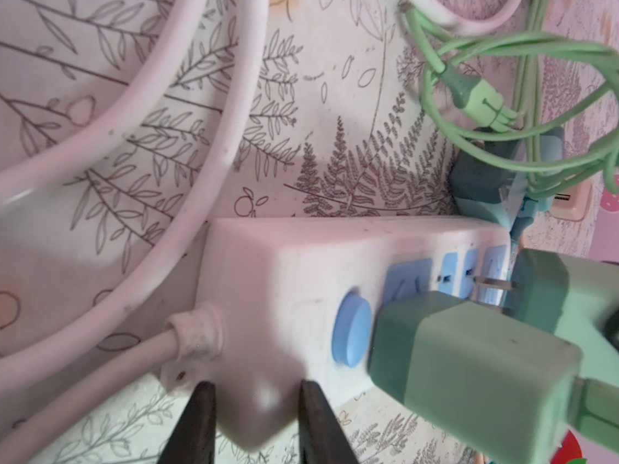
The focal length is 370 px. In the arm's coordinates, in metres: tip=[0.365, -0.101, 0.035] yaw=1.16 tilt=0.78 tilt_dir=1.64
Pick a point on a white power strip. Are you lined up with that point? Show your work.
White power strip: pixel (283, 268)
Going straight down, the gripper lands at: (262, 394)
Gap right in the picture ≈ 0.000 m
Gap up in the picture ≈ 0.034 m
Picture right, in the arm's axes = (cos(yaw), sin(yaw)) = (cos(1.16), sin(1.16)) = (0.399, 0.917)
Picture up, in the arm's axes = (-sin(yaw), cos(yaw)) = (-0.917, 0.399)
Move = gap right * picture right + gap up * picture up = 0.000 * (0.399, 0.917) + 0.034 * (-0.917, 0.399) = (-0.031, 0.014) m
New position = tip + move = (0.365, -0.101) + (-0.031, 0.014) = (0.334, -0.087) m
Distance to move = sqrt((-0.031)^2 + 0.014^2) = 0.034 m
Lined up (within 0.02 m)? 0.034 >= 0.02, so no
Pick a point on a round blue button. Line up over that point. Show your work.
Round blue button: pixel (353, 326)
Going straight down, the gripper lands at: (262, 394)
Gap right in the picture ≈ 0.025 m
Gap up in the picture ≈ 0.013 m
Picture right, in the arm's axes = (cos(yaw), sin(yaw)) = (cos(1.16), sin(1.16)) = (0.399, 0.917)
Picture up, in the arm's axes = (-sin(yaw), cos(yaw)) = (-0.917, 0.399)
Move = gap right * picture right + gap up * picture up = 0.025 * (0.399, 0.917) + 0.013 * (-0.917, 0.399) = (-0.002, 0.028) m
New position = tip + move = (0.365, -0.101) + (-0.002, 0.028) = (0.363, -0.073) m
Distance to move = sqrt((-0.002)^2 + 0.028^2) = 0.028 m
Lined up before moving (within 0.02 m)? 0.028 >= 0.02, so no
